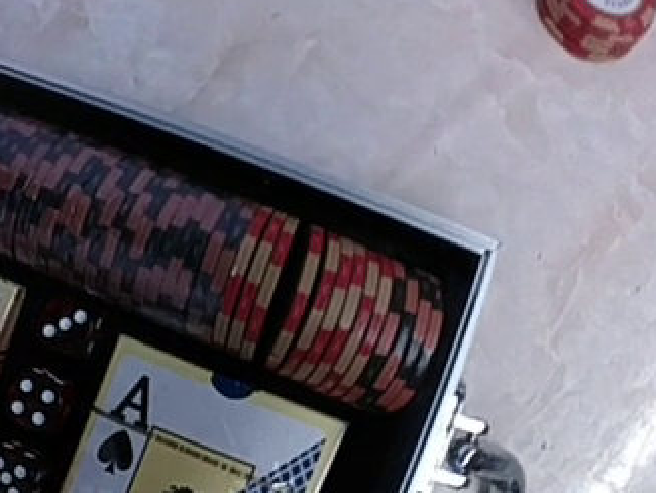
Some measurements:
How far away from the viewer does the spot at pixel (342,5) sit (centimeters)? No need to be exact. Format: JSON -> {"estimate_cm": 23}
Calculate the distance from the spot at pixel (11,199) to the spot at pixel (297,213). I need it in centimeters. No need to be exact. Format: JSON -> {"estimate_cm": 7}
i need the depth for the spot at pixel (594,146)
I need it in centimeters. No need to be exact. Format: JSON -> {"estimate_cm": 23}
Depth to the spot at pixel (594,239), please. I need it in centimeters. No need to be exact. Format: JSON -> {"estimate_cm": 22}
